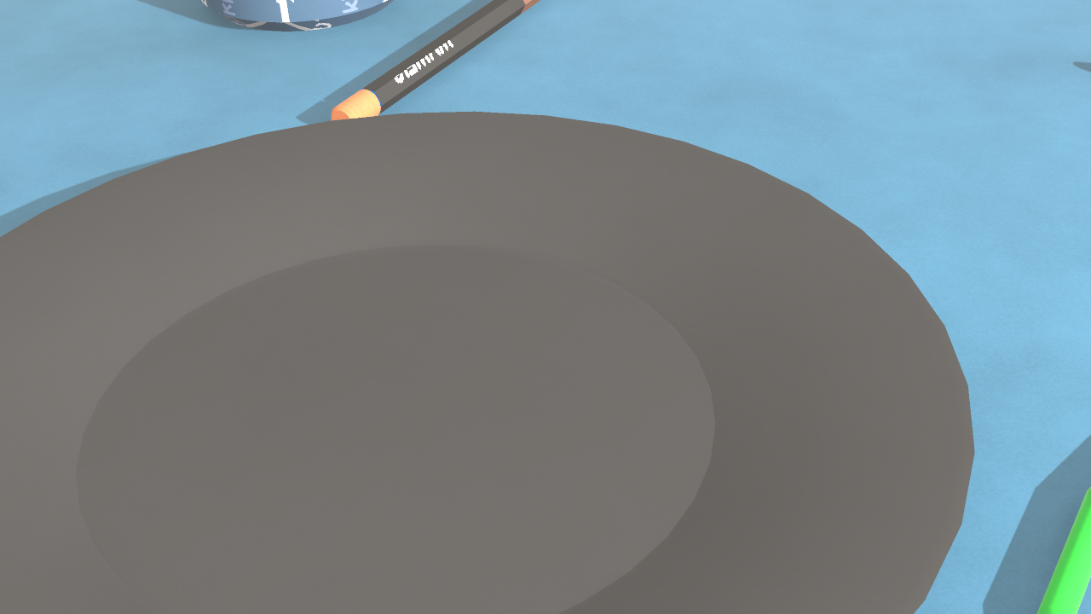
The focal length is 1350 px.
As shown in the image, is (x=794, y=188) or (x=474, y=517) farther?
(x=794, y=188)

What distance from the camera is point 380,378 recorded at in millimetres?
306

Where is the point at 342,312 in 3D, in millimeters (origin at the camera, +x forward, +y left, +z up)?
(328, 49, -1)

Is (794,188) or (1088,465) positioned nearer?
(1088,465)

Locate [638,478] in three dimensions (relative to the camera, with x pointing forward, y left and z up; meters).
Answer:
(0.275, -0.019, -0.035)

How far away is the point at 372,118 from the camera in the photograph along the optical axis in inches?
15.12

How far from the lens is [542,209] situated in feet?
1.17

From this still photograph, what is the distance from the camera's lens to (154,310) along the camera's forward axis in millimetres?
328

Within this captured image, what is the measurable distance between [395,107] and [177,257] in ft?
0.36

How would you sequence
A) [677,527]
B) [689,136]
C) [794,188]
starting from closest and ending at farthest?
[677,527] < [794,188] < [689,136]

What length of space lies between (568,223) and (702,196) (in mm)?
35

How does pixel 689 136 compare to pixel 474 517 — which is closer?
pixel 474 517

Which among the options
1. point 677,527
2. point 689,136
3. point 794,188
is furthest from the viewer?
point 689,136

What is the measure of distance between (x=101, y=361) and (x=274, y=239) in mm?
58

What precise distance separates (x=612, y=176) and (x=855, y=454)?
0.398 feet

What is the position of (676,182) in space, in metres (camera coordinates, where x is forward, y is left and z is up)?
(0.354, -0.034, 0.032)

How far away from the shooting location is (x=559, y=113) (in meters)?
0.42

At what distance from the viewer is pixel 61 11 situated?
503 millimetres

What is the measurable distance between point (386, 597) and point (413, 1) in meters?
0.30

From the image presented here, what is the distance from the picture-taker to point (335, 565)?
0.26 m

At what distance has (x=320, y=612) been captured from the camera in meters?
0.25

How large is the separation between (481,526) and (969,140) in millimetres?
210

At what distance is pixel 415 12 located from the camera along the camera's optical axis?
0.49 m
